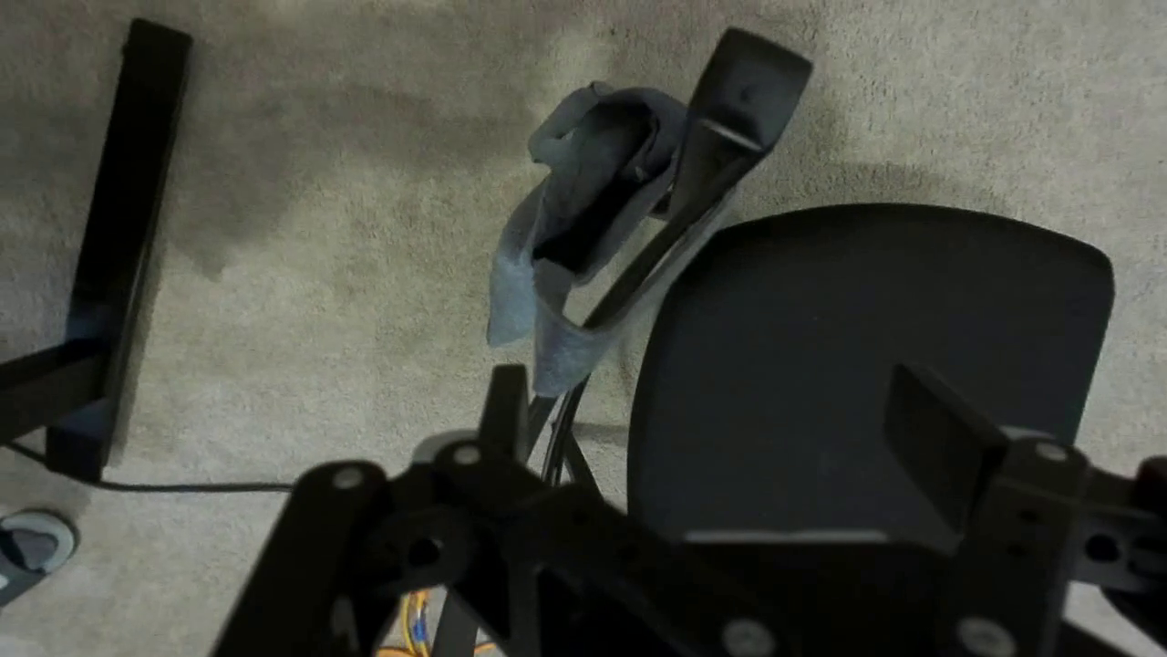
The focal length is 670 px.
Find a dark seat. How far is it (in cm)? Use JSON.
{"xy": [828, 293], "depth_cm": 63.0}
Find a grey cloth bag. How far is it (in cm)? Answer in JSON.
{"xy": [605, 142], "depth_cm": 60.3}
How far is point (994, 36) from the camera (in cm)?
104.3
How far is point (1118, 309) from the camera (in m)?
1.14
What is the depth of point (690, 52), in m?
1.04
